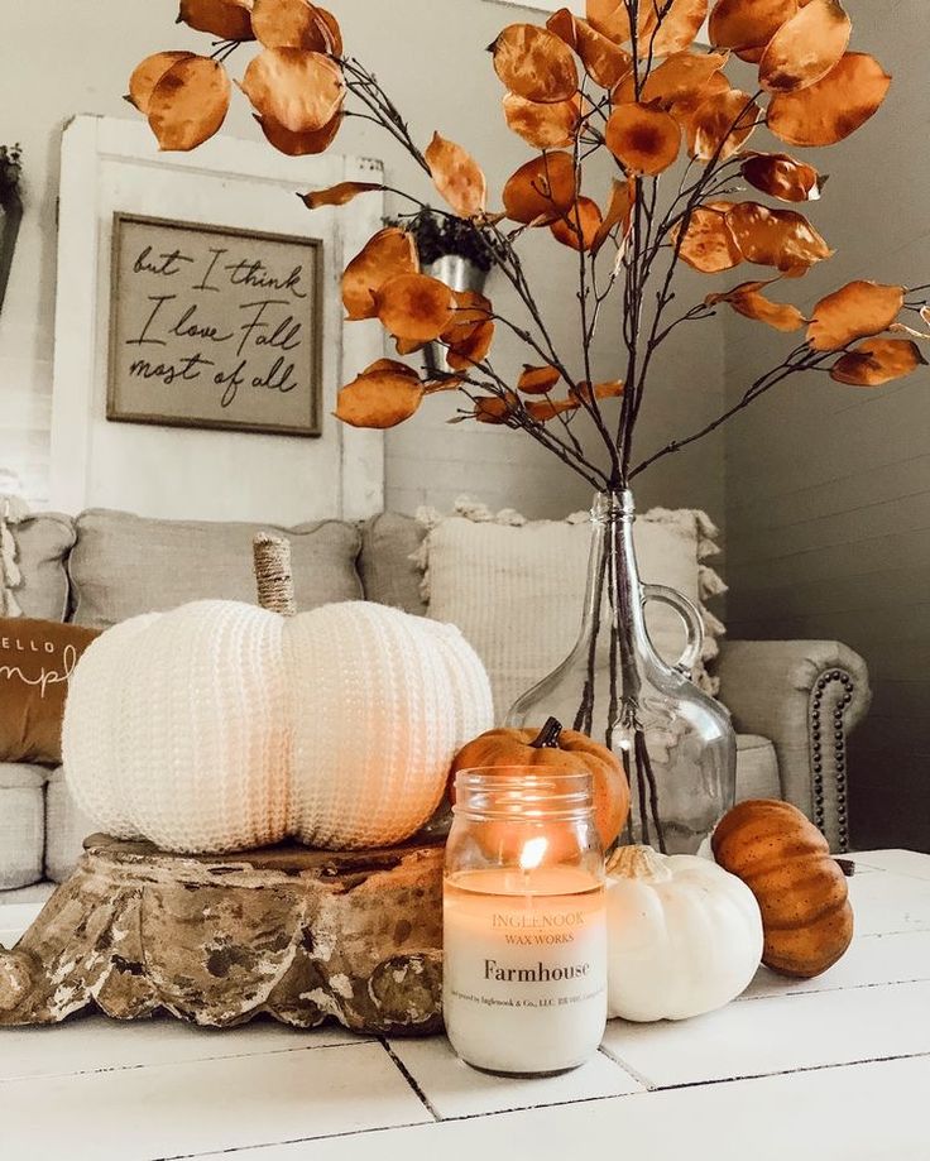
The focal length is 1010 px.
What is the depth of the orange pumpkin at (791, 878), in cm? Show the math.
Opposite edges: (747, 800), (827, 970)
Physical size ≈ 11.5 cm
Size in pixels = √((827 − 747)² + (970 − 800)²) = 188 px
Depth = focal length × physical size ÷ size in pixels = 1010 × 11.5 ÷ 188 = 61.8 cm
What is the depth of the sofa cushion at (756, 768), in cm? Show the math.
Opposite edges: (757, 735), (757, 799)
Physical size ≈ 11.4 cm
Size in pixels = 799 − 735 = 64 px
Depth = focal length × physical size ÷ size in pixels = 1010 × 11.4 ÷ 64 = 179.9 cm
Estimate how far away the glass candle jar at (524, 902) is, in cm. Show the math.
Opposite edges: (524, 768), (522, 1075)
Physical size ≈ 14.8 cm
Size in pixels = √((524 − 522)² + (1075 − 768)²) = 307 px
Depth = focal length × physical size ÷ size in pixels = 1010 × 14.8 ÷ 307 = 48.7 cm
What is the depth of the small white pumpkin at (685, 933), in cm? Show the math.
Opposite edges: (644, 846), (644, 1022)
Physical size ≈ 9.6 cm
Size in pixels = 1022 − 846 = 176 px
Depth = focal length × physical size ÷ size in pixels = 1010 × 9.6 ÷ 176 = 55.1 cm
